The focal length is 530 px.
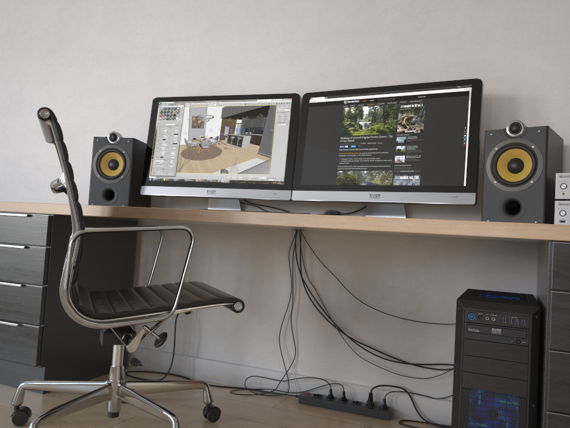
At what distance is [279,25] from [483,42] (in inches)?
34.9

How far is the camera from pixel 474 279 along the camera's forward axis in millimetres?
2002

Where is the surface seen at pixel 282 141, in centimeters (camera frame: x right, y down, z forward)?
(-1, -30, 221)

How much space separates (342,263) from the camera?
7.24 ft

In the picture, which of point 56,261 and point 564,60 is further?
point 56,261

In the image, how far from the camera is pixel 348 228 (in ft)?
5.22

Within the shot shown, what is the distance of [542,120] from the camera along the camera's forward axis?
76.6 inches

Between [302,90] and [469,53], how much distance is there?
70 cm

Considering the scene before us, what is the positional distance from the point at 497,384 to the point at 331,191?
0.94m

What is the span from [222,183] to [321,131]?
48 centimetres

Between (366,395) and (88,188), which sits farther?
(88,188)

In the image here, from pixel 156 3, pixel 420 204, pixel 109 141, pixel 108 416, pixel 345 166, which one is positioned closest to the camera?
pixel 108 416

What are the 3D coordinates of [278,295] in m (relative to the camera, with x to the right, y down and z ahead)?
(-0.03, 0.35, 2.31)

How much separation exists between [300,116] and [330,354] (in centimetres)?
101

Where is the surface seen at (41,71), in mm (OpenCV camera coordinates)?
(-1377, -803, 2957)

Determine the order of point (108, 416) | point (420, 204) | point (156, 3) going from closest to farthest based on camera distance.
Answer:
1. point (108, 416)
2. point (420, 204)
3. point (156, 3)

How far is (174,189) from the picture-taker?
7.64 ft

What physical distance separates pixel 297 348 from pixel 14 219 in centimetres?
128

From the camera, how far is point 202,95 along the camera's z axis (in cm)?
253

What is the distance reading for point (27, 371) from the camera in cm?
211

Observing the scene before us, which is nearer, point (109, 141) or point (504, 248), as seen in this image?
point (504, 248)

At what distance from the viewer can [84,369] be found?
2273 millimetres

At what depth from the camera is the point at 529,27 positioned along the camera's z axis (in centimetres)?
198
